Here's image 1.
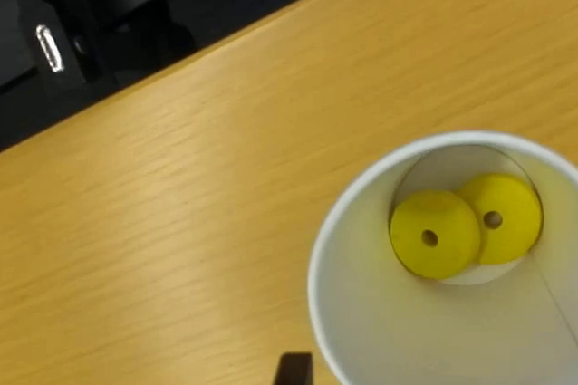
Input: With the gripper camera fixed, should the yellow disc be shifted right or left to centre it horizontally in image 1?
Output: left
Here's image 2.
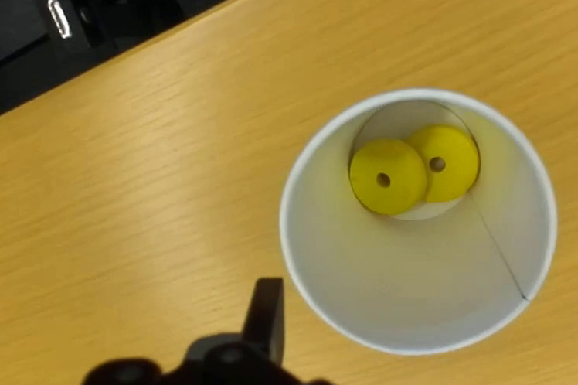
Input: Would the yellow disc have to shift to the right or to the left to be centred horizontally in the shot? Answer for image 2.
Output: left
